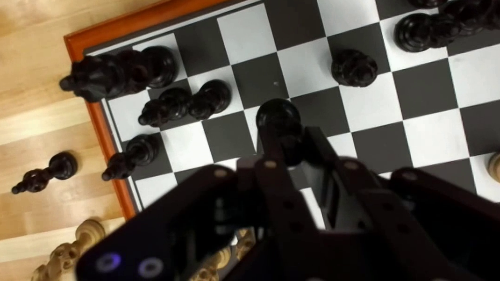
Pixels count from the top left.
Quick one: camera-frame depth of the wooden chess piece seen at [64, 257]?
It's about 311 millimeters away.
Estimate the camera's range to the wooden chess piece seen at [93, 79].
Its depth is about 193 millimeters.
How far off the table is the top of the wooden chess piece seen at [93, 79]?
Its top is 138 millimeters up.
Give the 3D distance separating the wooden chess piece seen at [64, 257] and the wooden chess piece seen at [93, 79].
I get 205 millimeters.
